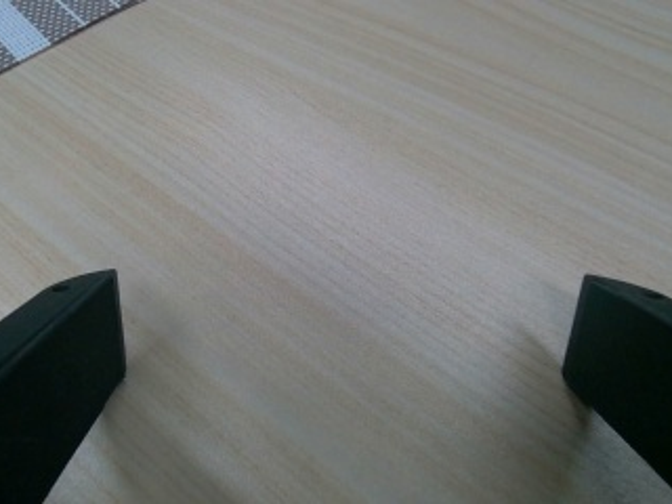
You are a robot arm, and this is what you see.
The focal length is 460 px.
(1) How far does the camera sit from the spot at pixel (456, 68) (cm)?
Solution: Looks like 14.1 cm.
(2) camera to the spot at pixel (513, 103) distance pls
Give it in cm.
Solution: 13.6 cm from the camera.
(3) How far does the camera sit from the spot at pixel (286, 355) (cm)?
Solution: It's roughly 9.7 cm from the lens.
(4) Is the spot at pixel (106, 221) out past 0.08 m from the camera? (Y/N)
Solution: Y.
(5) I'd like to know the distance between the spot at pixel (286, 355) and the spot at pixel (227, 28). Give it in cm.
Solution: It's about 10.7 cm.
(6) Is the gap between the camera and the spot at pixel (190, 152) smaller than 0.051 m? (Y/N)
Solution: N.
